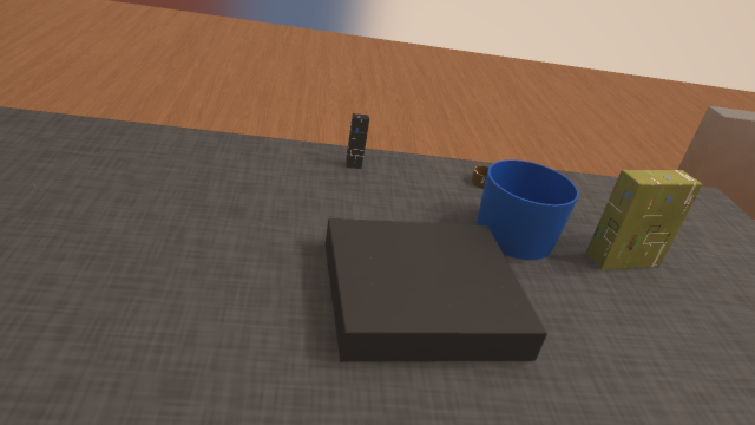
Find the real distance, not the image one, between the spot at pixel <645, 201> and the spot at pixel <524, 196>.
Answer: ~14.4 centimeters
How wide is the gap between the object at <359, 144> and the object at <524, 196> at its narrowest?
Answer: ~16.9 centimeters
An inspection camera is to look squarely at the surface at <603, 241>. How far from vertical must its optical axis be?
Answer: ~90 degrees
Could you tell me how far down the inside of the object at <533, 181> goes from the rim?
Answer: ~7.2 centimeters
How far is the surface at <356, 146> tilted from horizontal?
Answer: ~90 degrees
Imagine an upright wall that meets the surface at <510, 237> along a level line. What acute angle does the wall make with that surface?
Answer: ~4 degrees
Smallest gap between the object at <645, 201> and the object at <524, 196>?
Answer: ~3.4 centimeters
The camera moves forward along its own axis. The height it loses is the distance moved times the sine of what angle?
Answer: ~32 degrees
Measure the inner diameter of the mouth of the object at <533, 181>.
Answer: ~9.9 centimeters
